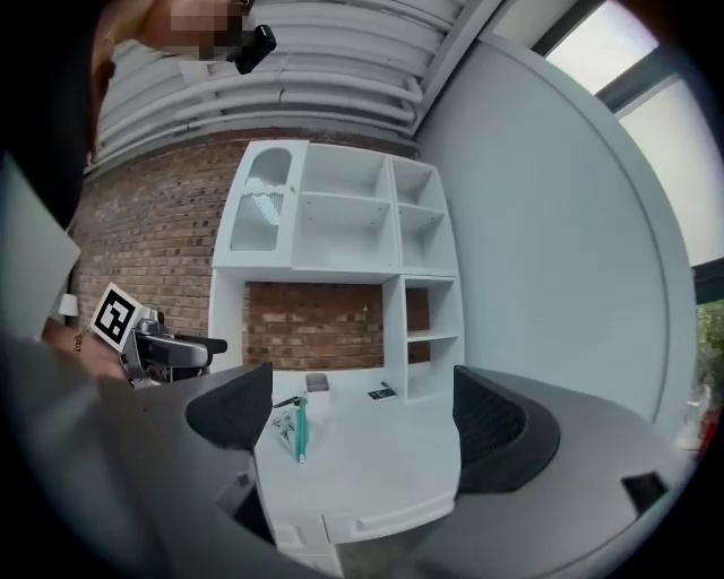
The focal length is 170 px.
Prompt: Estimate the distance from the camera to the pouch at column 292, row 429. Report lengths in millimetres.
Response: 337 mm.

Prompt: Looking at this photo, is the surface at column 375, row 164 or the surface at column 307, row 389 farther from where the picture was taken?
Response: The surface at column 375, row 164.

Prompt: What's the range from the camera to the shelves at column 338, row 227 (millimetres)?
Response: 887 mm.

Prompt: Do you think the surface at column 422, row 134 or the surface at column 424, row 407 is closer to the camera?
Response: The surface at column 424, row 407.

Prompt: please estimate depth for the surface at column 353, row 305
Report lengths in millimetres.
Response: 911 mm.

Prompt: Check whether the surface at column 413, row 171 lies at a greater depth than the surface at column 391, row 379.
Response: Yes.

